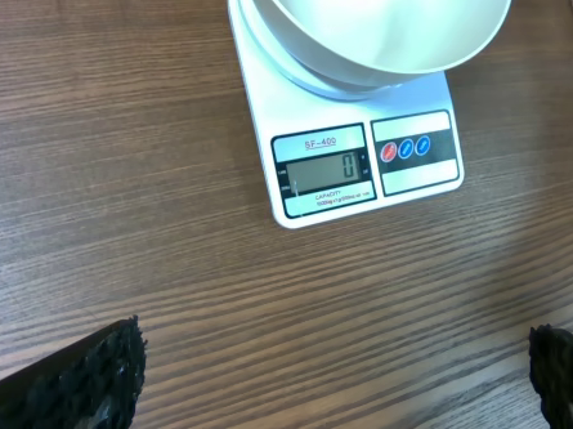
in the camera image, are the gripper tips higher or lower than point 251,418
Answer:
Higher
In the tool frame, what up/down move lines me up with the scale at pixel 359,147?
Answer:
Down: 2.5 cm
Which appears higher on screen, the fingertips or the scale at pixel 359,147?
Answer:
The scale at pixel 359,147
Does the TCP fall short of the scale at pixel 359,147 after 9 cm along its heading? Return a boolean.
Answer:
True
